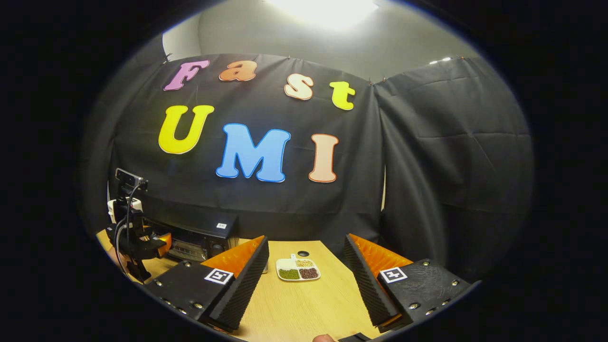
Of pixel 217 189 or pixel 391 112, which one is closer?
pixel 217 189

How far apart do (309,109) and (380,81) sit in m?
0.763

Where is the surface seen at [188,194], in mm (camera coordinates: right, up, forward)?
(-585, -115, 593)

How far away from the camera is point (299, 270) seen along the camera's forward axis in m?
0.444

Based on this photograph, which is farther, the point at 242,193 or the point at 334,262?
the point at 242,193

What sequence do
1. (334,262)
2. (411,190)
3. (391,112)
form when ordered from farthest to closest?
1. (391,112)
2. (411,190)
3. (334,262)

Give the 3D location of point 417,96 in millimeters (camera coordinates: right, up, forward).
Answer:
(741, 580, 670)

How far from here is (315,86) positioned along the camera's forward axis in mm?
831

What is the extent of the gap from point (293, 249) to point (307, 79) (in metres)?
1.115

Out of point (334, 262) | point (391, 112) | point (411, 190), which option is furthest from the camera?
point (391, 112)

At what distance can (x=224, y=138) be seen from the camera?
0.657 meters

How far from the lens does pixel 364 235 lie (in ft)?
2.796

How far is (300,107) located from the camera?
0.790 metres

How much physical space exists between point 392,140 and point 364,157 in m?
0.239

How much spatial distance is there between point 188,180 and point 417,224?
1212 mm

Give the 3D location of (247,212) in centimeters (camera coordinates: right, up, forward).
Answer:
(-28.2, -21.2, 68.5)

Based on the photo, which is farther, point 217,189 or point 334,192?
point 334,192

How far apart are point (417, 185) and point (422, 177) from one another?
5.4 cm

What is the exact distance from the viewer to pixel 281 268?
44.6 cm

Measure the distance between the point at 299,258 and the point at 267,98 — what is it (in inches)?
35.45

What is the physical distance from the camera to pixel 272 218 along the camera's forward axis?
0.721m

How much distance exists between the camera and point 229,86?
654 millimetres

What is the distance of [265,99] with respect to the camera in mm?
726
